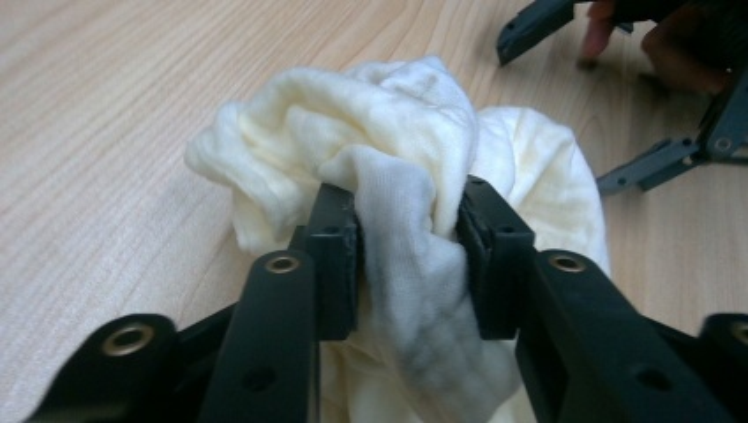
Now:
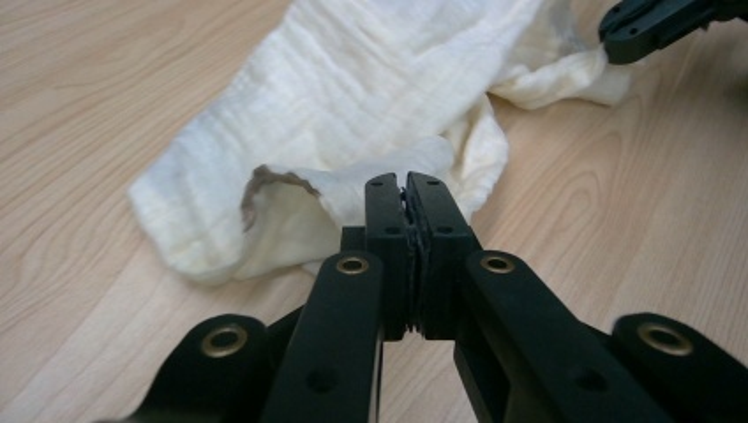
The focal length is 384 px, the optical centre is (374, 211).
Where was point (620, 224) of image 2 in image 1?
[620, 285]
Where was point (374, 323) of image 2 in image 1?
on the gripper
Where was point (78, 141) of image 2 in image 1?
out of view
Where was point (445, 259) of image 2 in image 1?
on the gripper
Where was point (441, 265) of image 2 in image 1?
on the gripper
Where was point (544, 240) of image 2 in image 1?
hidden
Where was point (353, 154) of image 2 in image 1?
hidden
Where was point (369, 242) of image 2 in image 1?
on the gripper
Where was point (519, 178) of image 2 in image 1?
hidden
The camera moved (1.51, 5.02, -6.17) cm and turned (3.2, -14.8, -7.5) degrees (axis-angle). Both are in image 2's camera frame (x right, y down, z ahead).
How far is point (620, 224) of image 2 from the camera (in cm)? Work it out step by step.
Match in image 1: (620, 285)
Lens distortion: small
With the camera's turn undone = (620, 285) rotated by (-3.2, 14.8, 7.5) degrees = (780, 376)
Shift in x = 780 − 620 = 160 px
Pixels from centre = 780 − 374 = 406 px
Depth = (focal length × move right − pixels from centre × move ahead) ÷ shift = (384 × 1.51 − 406 × (-6.17)) ÷ 160 = (579.84 − (-2505.02)) ÷ 160 = 3084.86 ÷ 160 = 19.3 cm
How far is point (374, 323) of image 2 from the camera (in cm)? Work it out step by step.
Match in image 1: it moves with the camera, so can't triangulate
Depth ≈ 6.1 cm
